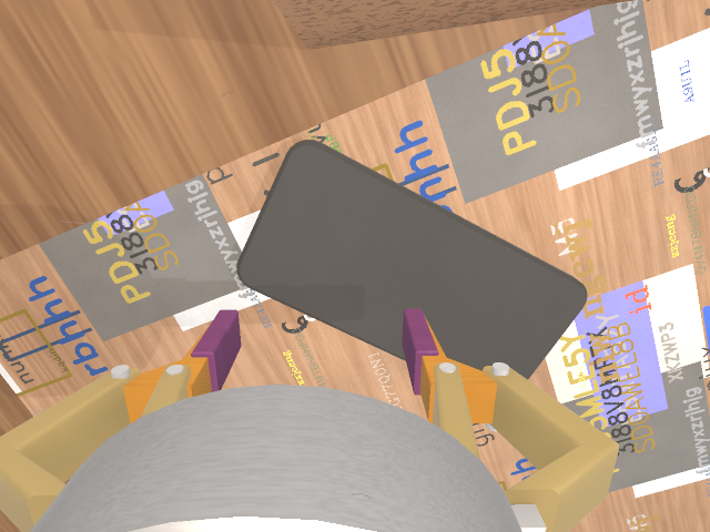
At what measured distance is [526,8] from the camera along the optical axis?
144 millimetres

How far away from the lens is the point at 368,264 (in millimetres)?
185

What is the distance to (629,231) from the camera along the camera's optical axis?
18.7 centimetres

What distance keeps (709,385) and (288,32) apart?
0.828 ft

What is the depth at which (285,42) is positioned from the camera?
0.165 meters

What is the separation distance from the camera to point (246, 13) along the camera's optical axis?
16.2 cm

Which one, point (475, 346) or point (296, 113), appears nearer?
point (296, 113)

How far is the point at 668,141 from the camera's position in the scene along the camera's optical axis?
0.574ft

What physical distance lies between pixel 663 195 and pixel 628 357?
0.256 ft

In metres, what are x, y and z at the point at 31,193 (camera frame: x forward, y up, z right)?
(0.185, 0.031, -0.138)

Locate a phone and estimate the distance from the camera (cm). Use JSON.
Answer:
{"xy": [397, 259], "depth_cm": 18.4}

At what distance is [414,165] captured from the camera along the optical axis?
0.179 meters

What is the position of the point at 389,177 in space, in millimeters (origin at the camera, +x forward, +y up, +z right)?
(181, 37, 15)

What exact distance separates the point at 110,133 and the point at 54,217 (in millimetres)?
47

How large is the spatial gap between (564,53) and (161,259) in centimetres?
18.6

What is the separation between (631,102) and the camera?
6.71 inches

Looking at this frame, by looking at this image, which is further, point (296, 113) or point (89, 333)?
point (89, 333)
